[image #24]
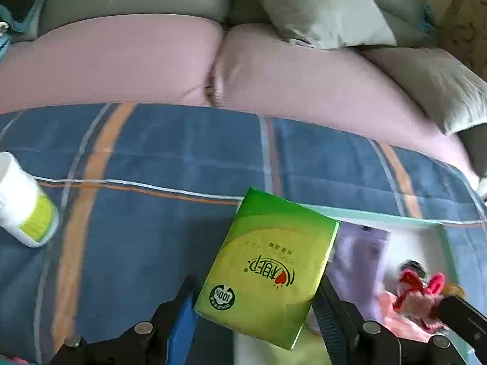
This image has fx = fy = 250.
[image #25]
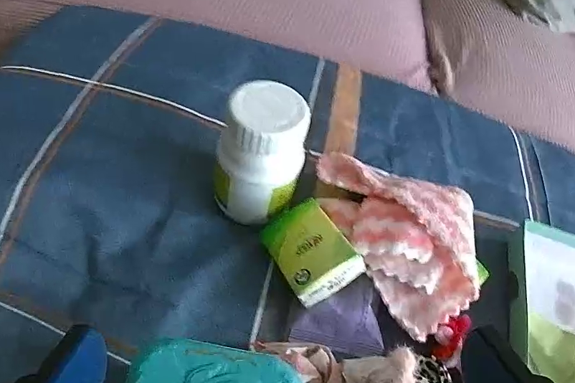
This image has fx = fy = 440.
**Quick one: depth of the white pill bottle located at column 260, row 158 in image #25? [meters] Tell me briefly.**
Looks like 0.269 meters.

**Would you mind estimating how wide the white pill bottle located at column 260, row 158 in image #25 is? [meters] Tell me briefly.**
About 0.058 meters, judging by the image.

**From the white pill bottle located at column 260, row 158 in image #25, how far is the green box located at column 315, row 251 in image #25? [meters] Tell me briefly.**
Best guess: 0.069 meters.

